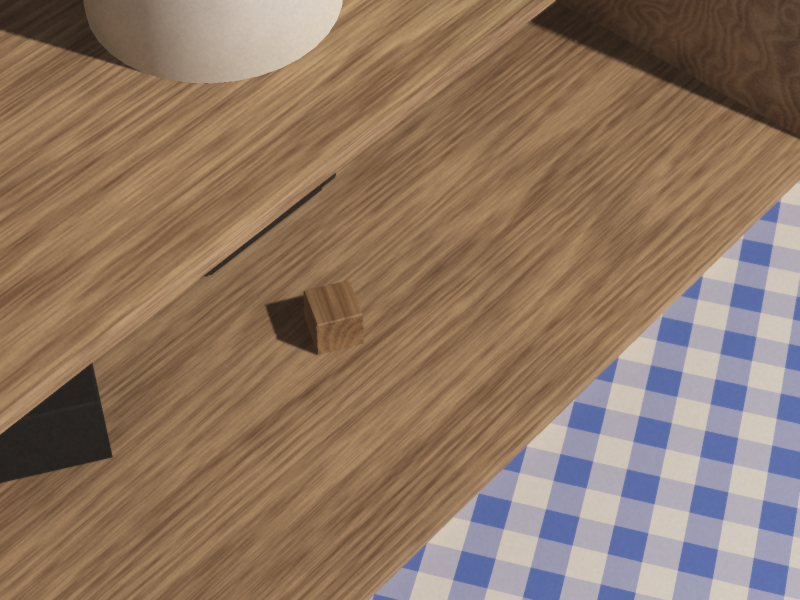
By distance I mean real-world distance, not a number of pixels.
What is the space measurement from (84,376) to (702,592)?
0.22 m

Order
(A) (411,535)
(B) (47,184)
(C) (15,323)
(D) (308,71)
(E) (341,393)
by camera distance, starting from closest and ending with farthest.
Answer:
(C) (15,323) < (B) (47,184) < (D) (308,71) < (A) (411,535) < (E) (341,393)

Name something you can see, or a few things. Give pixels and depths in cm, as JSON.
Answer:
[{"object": "block", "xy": [333, 317], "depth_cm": 60.2}]

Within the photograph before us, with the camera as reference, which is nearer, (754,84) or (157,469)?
(157,469)

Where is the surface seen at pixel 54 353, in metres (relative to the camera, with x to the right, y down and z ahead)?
(-0.072, 0.011, 0.348)

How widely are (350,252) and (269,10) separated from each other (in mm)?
262

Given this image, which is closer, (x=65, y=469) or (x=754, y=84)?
(x=65, y=469)

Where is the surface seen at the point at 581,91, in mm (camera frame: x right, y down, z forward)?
(77, -88, 704)

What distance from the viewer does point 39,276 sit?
0.36 metres

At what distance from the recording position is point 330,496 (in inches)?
22.60

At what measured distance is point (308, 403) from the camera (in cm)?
59.9

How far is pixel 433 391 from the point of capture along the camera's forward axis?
1.979 feet

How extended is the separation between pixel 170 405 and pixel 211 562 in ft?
0.22

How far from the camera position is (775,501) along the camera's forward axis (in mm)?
580

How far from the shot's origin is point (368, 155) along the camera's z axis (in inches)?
26.75

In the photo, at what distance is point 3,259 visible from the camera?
1.195ft

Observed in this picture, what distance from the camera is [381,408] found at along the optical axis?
0.60m

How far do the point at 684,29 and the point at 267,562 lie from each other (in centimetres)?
29.4
